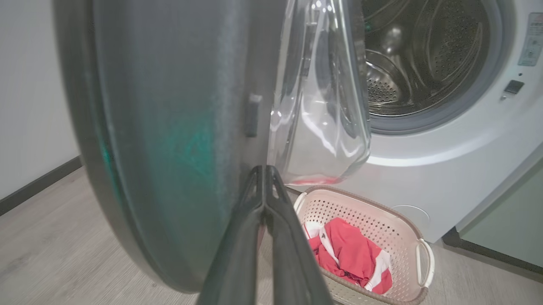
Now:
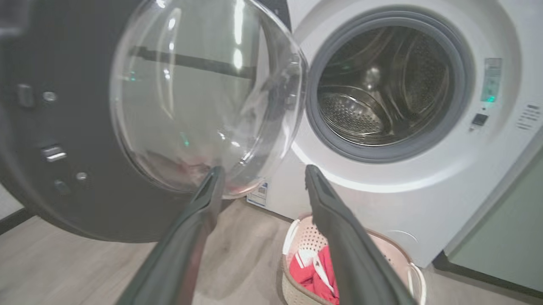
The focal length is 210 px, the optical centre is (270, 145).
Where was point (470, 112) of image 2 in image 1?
[503, 78]
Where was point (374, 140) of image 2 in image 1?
[390, 110]
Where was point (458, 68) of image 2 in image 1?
[496, 25]
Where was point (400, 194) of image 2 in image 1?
[415, 168]
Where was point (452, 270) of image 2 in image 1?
[462, 247]
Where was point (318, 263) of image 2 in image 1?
[324, 235]
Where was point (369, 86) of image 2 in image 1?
[388, 49]
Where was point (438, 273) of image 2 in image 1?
[448, 248]
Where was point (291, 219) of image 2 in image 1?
[298, 192]
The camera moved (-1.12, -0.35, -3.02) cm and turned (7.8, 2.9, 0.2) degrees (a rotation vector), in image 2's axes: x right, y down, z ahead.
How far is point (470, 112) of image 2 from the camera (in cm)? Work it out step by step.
Match in image 1: (503, 78)
Lens distortion: too large to triangulate
Estimated depth ≈ 41.9 cm
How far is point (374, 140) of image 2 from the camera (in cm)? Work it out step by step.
Match in image 1: (390, 110)
Lens distortion: small
Without the rotation = (390, 110) rotated by (-7.8, -2.9, -0.2) degrees = (375, 139)
Shift in x = 375 − 374 = 1 px, too small to triangulate
Estimated depth ≈ 55.9 cm
